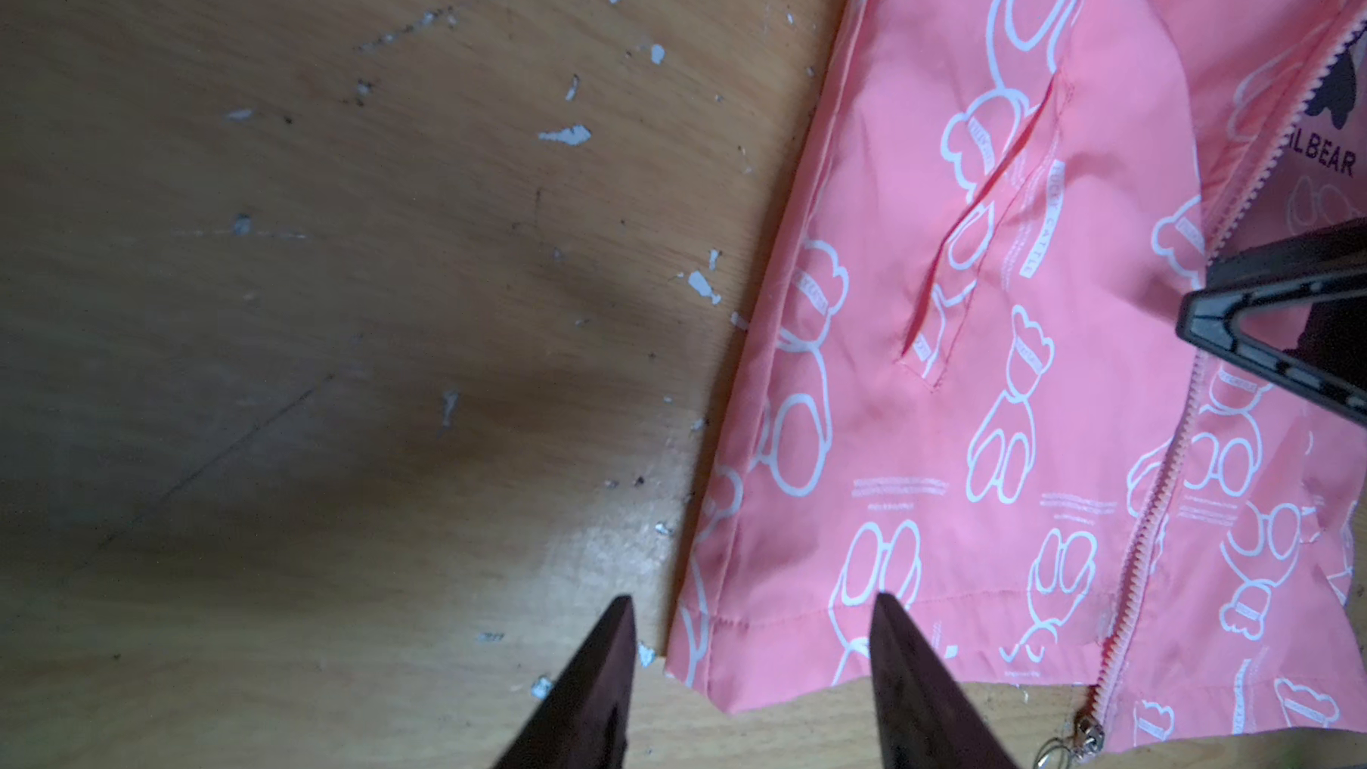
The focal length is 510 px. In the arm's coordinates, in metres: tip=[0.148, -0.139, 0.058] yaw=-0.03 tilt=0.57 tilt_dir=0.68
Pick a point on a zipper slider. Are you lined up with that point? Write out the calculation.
Zipper slider: pixel (1066, 751)
Going straight down, the gripper lands at: (653, 504)
Error right in the picture ≈ 0.187 m
Error up in the picture ≈ -0.142 m
Picture right, in the arm's axes = (cos(yaw), sin(yaw)) = (cos(-0.03), sin(-0.03)) = (1.000, -0.030)
Picture up, in the arm's axes = (-sin(yaw), cos(yaw)) = (0.030, 1.000)
Move = error right × picture right + error up × picture up = 0.187 × (1.000, -0.030) + (-0.142) × (0.030, 1.000) = (0.183, -0.148) m
New position = tip + move = (0.148, -0.139) + (0.183, -0.148) = (0.331, -0.287) m
Length of the move = √(0.183² + (-0.148)²) = 0.235 m
Lined up (within 0.02 m)? 0.235 ≥ 0.02, so no
